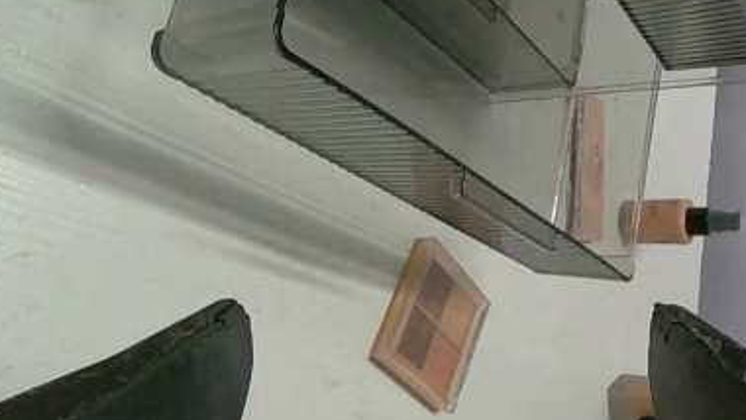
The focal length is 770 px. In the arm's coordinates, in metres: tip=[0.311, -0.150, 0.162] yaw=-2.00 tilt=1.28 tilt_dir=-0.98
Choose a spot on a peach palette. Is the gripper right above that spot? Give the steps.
Peach palette: at (430, 330)
Spot straight below the gripper: (16, 309)
Offset right in the image ≈ 0.201 m
Offset up in the image ≈ -0.015 m
Image right, in the arm's axes = (cos(yaw), sin(yaw)) = (cos(-2.00), sin(-2.00)) = (-0.416, -0.909)
Image up, in the arm's axes = (-sin(yaw), cos(yaw)) = (0.909, -0.416)
Move = offset right * image right + offset up * image up = 0.201 * (-0.416, -0.909) + (-0.015) * (0.909, -0.416) = (-0.097, -0.176) m
New position = tip + move = (0.311, -0.150) + (-0.097, -0.176) = (0.214, -0.326) m
Distance to move = sqrt((-0.097)^2 + (-0.176)^2) = 0.201 m
Lined up (within 0.02 m)? 0.201 >= 0.02, so no
